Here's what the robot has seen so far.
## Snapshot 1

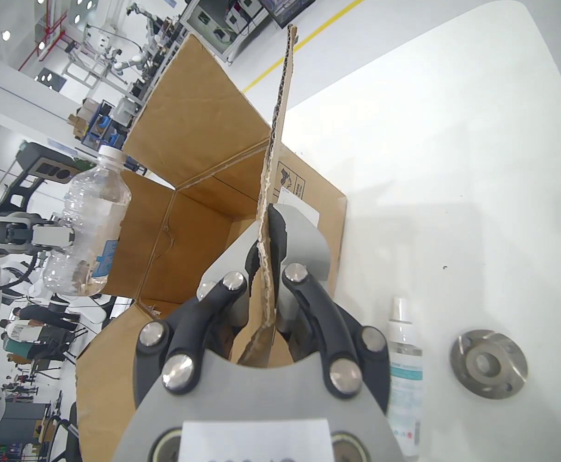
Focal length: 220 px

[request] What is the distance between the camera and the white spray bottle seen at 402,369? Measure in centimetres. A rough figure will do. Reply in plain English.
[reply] The white spray bottle seen at 402,369 has a depth from the camera of 20 centimeters.
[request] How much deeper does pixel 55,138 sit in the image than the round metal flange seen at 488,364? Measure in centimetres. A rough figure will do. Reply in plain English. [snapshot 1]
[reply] Seen from the camera, pixel 55,138 lies further off than the round metal flange seen at 488,364 by about 394 centimeters.
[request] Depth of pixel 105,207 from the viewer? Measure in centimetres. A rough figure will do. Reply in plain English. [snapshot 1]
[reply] Seen from the camera, pixel 105,207 lies at a depth of 24 centimeters.
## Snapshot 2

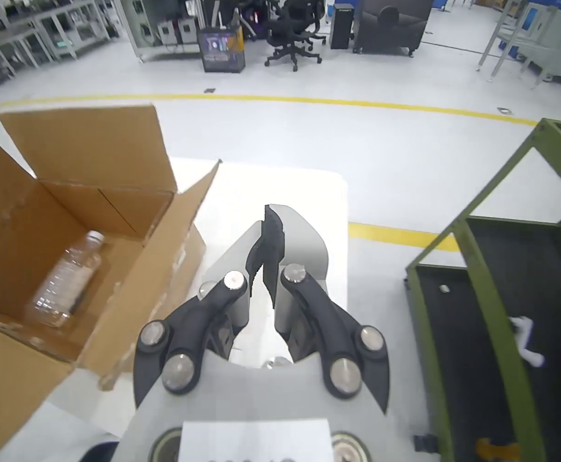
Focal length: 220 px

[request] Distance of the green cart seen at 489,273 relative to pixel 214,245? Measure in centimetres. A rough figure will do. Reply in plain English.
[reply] A string stretched from pixel 214,245 to the green cart seen at 489,273 would measure 70 centimeters.
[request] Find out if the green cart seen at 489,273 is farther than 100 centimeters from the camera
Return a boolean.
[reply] False
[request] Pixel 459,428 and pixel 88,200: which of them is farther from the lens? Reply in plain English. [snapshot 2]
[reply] Between pixel 459,428 and pixel 88,200, the more distant from the lens is pixel 459,428.
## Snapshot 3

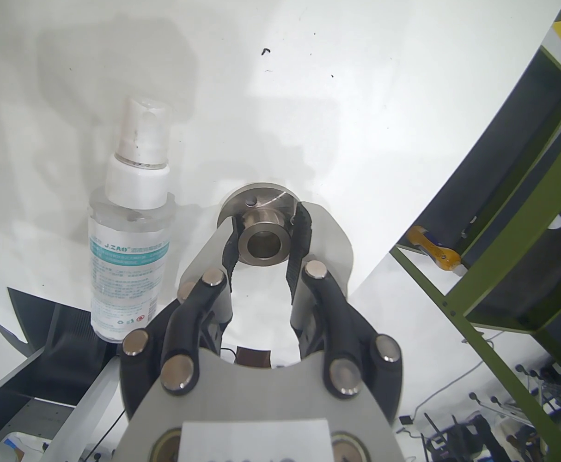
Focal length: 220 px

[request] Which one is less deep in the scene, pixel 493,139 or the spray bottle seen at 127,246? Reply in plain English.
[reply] Looking at pixel 493,139 and the spray bottle seen at 127,246, the camera sits closer to the spray bottle seen at 127,246.
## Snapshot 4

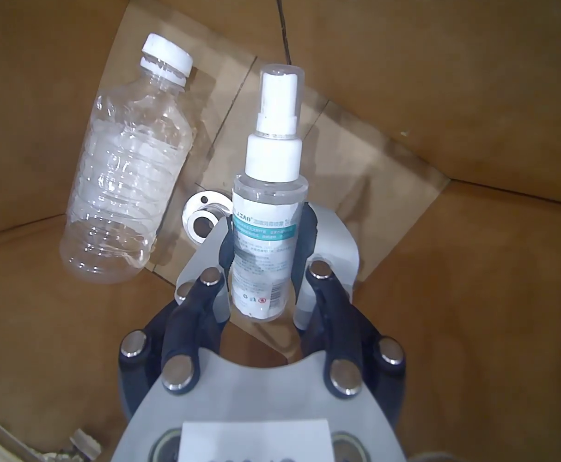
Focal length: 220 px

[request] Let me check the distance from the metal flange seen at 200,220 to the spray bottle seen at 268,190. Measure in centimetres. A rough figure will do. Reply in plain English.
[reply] The direct distance between the metal flange seen at 200,220 and the spray bottle seen at 268,190 works out to 11 centimeters.
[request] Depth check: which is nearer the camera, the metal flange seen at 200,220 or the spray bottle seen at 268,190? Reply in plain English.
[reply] Looking at the metal flange seen at 200,220 and the spray bottle seen at 268,190, what sits nearer the lens is the spray bottle.
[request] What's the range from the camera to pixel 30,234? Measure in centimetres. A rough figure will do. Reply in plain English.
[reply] Measured from the camera, pixel 30,234 is 17 centimeters away.
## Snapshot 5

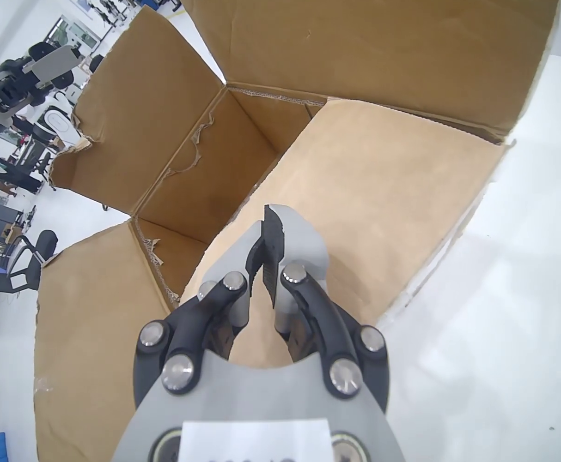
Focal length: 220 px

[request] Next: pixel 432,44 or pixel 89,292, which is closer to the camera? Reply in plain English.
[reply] Between pixel 432,44 and pixel 89,292, the one more in the foreground is pixel 432,44.
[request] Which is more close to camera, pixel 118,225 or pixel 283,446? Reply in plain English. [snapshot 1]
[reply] Depth-wise, of pixel 118,225 and pixel 283,446, the nearer is pixel 283,446.
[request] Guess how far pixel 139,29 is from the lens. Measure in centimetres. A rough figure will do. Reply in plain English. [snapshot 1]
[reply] Measured from the camera, pixel 139,29 is 420 centimeters away.
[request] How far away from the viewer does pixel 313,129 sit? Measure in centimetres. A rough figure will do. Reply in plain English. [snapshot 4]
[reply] Pixel 313,129 is at a depth of 16 centimeters.
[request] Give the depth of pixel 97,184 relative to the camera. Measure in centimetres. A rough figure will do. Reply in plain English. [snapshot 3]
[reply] The distance between the lens and pixel 97,184 is 12 centimeters.
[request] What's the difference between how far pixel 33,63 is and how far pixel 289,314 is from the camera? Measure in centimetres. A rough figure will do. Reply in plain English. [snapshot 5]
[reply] From the viewpoint, pixel 33,63 is farther than pixel 289,314 by approximately 9 centimeters.
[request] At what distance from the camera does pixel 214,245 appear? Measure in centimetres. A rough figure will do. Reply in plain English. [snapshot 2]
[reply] The depth of pixel 214,245 is 47 centimeters.
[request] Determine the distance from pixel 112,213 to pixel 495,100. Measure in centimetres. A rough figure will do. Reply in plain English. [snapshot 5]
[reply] In the real scene, pixel 112,213 and pixel 495,100 are separated by 263 centimeters, point to point.
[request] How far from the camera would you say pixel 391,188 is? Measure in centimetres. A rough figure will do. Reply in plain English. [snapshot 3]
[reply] The estimated depth of pixel 391,188 from the camera is 14 centimeters.
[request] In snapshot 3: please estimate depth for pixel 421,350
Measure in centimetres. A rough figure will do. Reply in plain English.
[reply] Seen from the camera, pixel 421,350 lies at a depth of 144 centimeters.
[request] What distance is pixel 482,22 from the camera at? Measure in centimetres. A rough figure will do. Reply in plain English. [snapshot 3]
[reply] Looking through the camera, pixel 482,22 is about 10 centimeters away.
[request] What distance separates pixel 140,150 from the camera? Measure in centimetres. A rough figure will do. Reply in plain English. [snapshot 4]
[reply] The z-distance from the camera to pixel 140,150 is 15 centimeters.
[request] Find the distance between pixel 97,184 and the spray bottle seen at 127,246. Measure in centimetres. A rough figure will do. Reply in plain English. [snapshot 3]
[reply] The distance from pixel 97,184 to the spray bottle seen at 127,246 is 5 centimeters.
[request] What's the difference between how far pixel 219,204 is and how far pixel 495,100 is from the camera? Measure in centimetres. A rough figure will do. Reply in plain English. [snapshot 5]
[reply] Subtracting the depth of pixel 495,100 from that of pixel 219,204 gives 28 centimeters.
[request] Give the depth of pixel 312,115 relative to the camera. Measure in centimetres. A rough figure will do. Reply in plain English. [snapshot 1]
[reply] The distance from the camera to pixel 312,115 is 47 centimeters.
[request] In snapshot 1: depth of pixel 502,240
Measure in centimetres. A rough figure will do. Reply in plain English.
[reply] The depth of pixel 502,240 is 21 centimeters.
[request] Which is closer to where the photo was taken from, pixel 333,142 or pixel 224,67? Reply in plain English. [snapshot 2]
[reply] For pixel 333,142 versus pixel 224,67, closer to the camera is pixel 333,142.
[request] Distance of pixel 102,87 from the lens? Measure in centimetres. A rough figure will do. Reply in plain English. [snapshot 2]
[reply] The picture puts pixel 102,87 at a depth of 241 centimeters.
